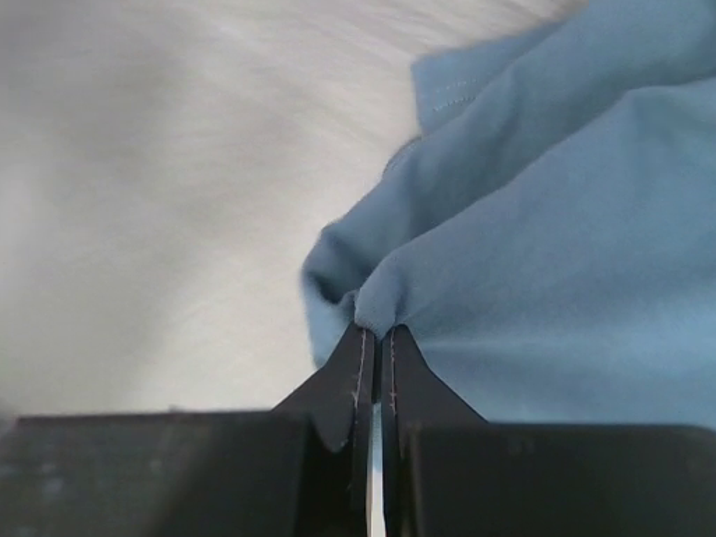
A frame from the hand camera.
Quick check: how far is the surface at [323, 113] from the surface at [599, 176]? 4.2 inches
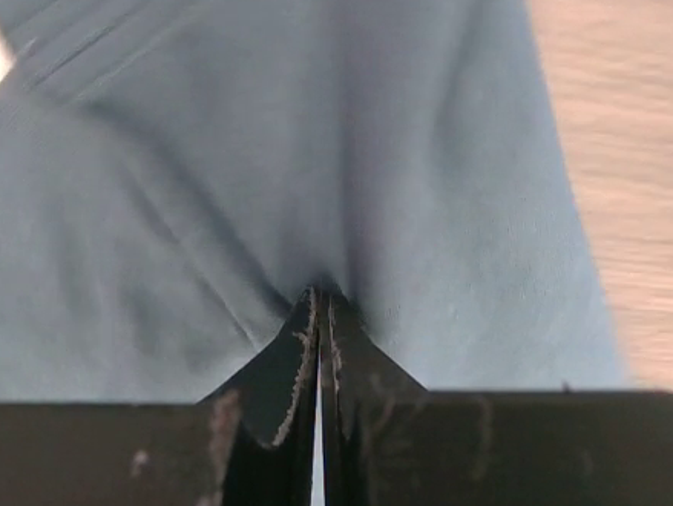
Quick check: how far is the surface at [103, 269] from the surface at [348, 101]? 2.7 inches
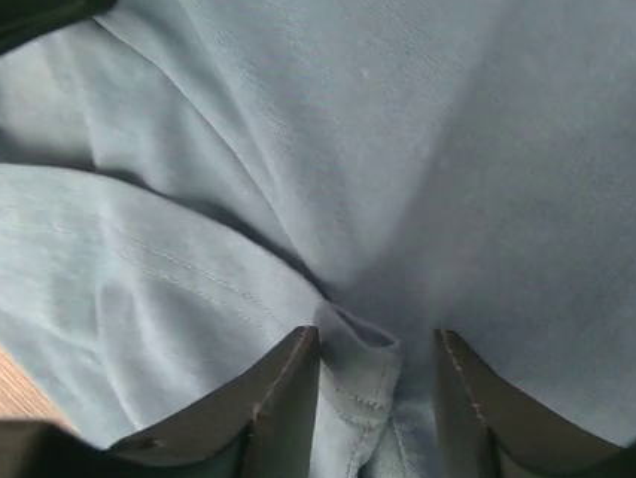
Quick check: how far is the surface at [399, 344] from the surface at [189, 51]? 4.0 inches
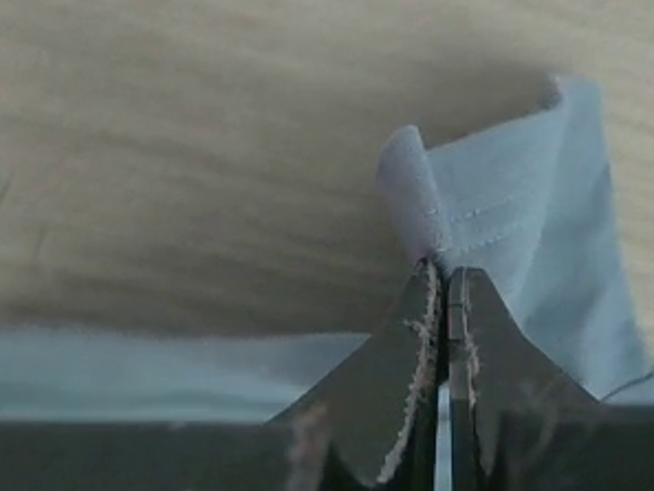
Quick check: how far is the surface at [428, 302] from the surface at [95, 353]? 6.5 inches
